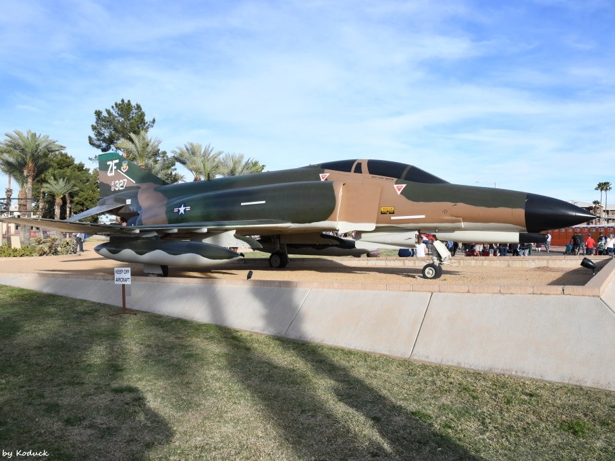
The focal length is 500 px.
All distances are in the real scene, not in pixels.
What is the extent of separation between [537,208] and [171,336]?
7817 mm

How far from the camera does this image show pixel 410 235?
12662 mm

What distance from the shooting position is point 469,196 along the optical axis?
37.9ft

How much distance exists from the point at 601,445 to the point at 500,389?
1.28 m

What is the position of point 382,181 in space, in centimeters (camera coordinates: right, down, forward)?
(192, -125, 1286)

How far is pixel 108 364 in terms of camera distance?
19.3 feet

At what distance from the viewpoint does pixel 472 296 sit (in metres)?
6.60

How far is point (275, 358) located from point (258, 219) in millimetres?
7871

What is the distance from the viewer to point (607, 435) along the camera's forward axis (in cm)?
386

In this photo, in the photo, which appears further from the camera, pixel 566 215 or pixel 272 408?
pixel 566 215

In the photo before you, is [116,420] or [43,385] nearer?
[116,420]

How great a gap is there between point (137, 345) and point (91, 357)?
0.71 meters

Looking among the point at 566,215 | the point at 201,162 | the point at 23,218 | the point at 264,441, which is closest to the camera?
the point at 264,441

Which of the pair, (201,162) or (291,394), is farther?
(201,162)

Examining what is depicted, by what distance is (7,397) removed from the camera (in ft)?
15.6

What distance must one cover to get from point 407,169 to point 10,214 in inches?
1570

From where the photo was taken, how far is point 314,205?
42.5 feet

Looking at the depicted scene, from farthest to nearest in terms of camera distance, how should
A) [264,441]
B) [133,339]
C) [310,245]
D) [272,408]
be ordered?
[310,245] > [133,339] > [272,408] > [264,441]

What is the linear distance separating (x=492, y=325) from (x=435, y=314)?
77cm

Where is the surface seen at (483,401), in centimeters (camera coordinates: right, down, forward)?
(162, 159, 462)

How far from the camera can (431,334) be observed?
20.6ft

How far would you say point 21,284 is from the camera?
11955mm

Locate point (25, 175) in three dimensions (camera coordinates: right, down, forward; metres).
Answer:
(-22.32, -4.33, 40.26)
